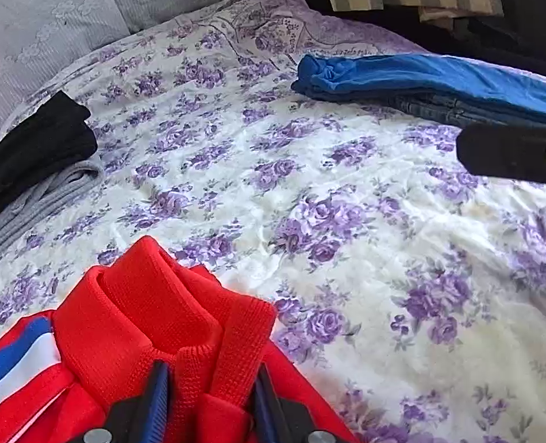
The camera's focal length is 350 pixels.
Prompt: How far away does pixel <420, 227> sit from the point where this was shot? (in cm) Leave out the unit.
Response: 21

Prompt: Has pixel <457, 275> got more than 30 cm of space between it and the camera? (yes/no)
Response: no

Prompt: How much extra distance from the camera does pixel <135, 156> have compared with pixel <342, 174>? (in cm) Leave out the unit.
Response: 16

